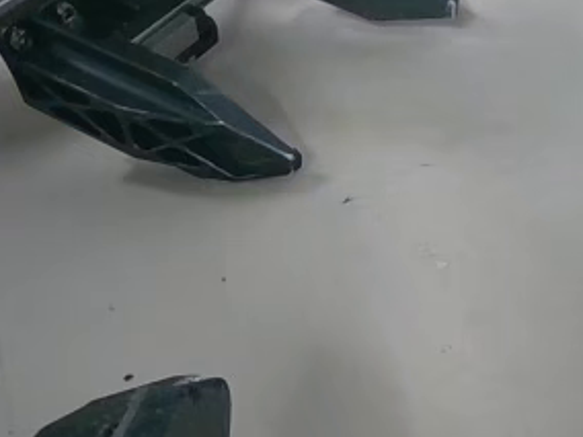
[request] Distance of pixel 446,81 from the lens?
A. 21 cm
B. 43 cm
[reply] A
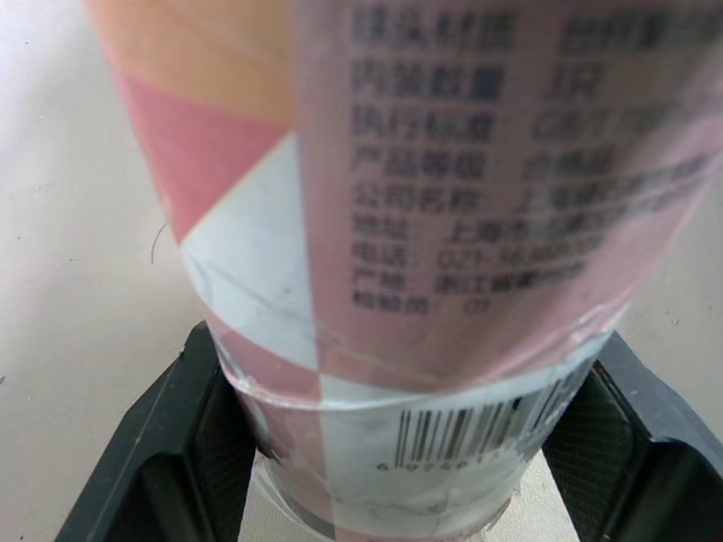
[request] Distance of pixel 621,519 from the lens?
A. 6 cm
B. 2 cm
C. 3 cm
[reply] A
